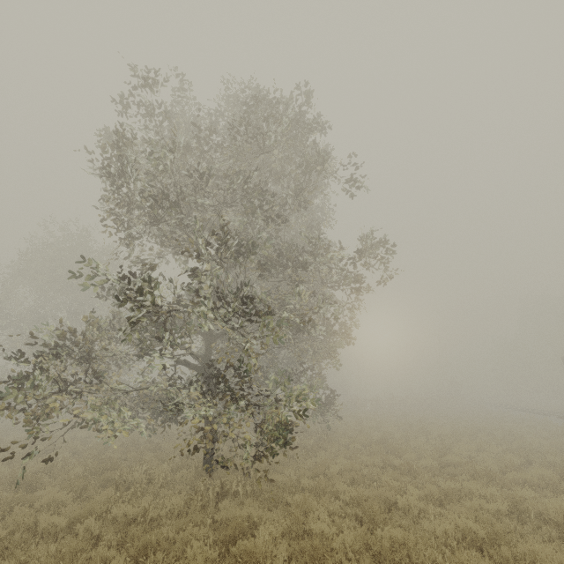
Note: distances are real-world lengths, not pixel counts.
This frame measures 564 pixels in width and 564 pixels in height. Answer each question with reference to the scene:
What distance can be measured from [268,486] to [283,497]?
0.84m

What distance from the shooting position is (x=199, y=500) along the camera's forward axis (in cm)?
721

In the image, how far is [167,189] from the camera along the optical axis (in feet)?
23.9

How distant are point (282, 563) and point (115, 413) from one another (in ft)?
17.4

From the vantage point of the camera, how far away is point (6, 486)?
8.61 m

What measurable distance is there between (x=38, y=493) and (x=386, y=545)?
939cm

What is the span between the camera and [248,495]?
26.9 ft

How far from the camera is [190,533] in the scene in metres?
5.71

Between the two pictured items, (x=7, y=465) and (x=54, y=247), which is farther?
(x=54, y=247)

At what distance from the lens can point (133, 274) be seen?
20.4 feet

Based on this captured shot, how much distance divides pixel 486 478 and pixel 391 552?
19.6 ft

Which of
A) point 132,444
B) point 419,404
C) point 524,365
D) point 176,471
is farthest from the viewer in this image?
point 524,365

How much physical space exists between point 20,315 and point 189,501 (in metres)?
25.4

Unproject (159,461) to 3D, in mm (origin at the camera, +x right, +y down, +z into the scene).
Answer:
(-4771, 7010, 11023)

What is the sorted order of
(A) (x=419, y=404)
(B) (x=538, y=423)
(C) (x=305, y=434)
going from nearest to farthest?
1. (C) (x=305, y=434)
2. (B) (x=538, y=423)
3. (A) (x=419, y=404)

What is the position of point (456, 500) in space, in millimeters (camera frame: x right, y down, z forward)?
(4943, 6163, 7969)

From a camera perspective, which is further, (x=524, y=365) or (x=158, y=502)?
(x=524, y=365)

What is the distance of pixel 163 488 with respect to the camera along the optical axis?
840cm

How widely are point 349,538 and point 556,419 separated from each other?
30043 mm

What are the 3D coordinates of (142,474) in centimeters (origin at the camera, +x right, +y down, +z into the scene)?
(-458, 632, 925)

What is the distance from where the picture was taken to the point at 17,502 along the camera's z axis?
7.29 m

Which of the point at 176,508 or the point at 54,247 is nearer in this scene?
the point at 176,508

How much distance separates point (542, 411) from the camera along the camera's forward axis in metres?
30.6
